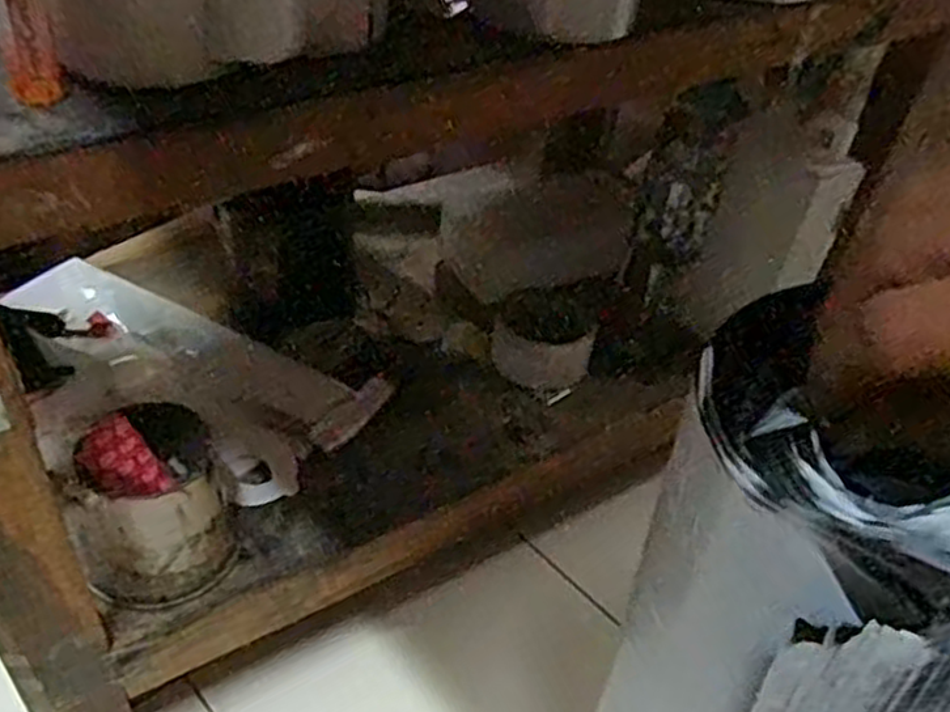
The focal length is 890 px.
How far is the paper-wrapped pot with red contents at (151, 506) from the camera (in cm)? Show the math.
Edges: (151, 404), (151, 609)
Physical size ~ 12.7 cm
Apparent size = 609 - 404 = 205 px
Distance from the camera = focal length * physical size / apparent size = 890 * 12.7 / 205 = 55.1 cm
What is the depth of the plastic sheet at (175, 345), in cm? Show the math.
Edges: (14, 288), (315, 423)
Physical size ~ 27.4 cm
Apparent size = sqrt((315 - 14)**2 + (423 - 288)**2) = 330 px
Distance from the camera = focal length * physical size / apparent size = 890 * 27.4 / 330 = 73.9 cm
